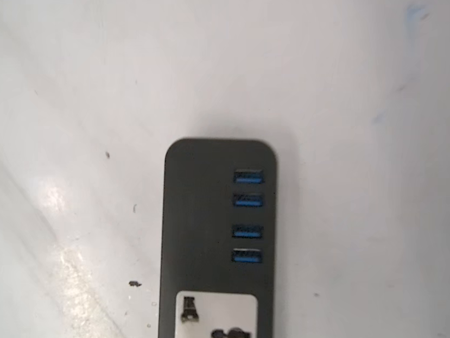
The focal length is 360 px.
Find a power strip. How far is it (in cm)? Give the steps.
Position in the image: (215, 214)
Edge pixels: (158, 326), (273, 329)
Size in pixels = √((273 - 158)² + (329 - 326)²) = 115 px
Physical size ≈ 4.7 cm
Distance from the camera = focal length × physical size / size in pixels = 360 × 4.7 / 115 = 14.7 cm
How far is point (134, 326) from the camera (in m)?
0.175
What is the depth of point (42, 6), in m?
0.183
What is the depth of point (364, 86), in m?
0.172
